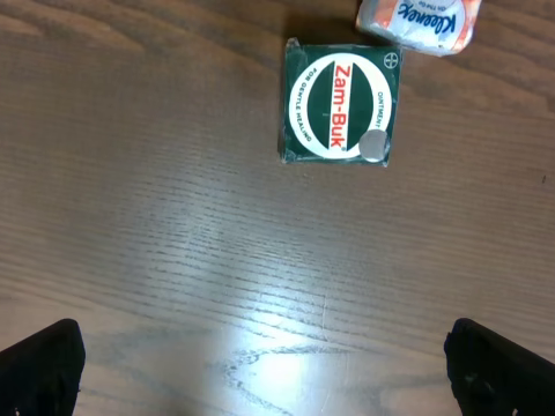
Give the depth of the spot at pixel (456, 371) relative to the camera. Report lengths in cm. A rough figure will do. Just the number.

9

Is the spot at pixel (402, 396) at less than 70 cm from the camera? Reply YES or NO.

YES

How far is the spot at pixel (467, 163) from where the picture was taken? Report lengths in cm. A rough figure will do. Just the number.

24

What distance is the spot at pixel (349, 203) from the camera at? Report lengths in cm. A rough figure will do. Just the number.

24

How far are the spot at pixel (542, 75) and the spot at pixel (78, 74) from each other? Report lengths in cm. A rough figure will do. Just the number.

27

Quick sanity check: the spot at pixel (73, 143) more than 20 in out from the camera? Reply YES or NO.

NO

